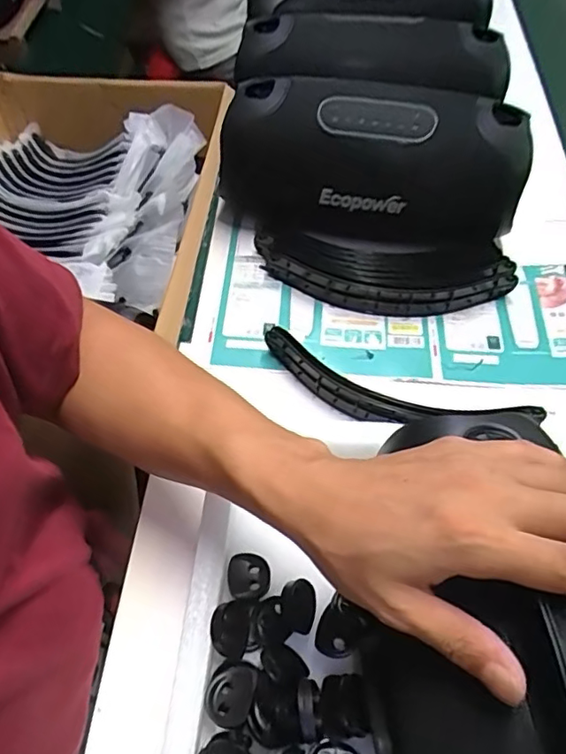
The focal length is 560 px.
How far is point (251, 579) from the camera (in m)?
0.385
